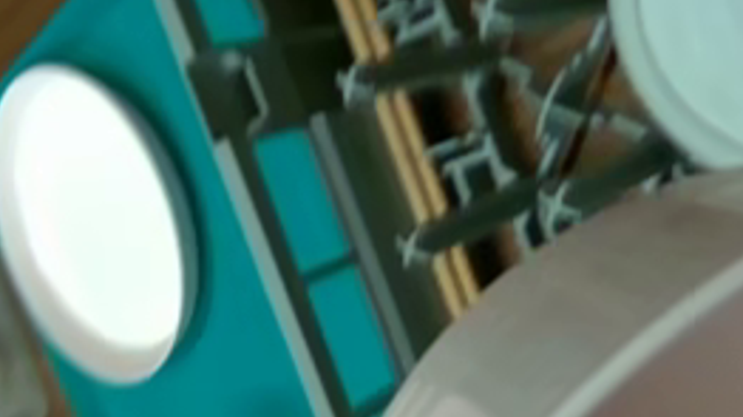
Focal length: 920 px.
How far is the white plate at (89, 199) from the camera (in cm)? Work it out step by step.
True size ≈ 18.7 cm
Edge pixels: (53, 65), (133, 382)
Size in the image = sqrt((133 - 53)^2 + (382 - 65)^2) = 327 px
Distance from the camera = focal length * true size / size in the image = 920 * 18.7 / 327 = 52.6 cm
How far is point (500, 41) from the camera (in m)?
0.330
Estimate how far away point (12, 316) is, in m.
0.657
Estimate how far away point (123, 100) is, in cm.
49.1
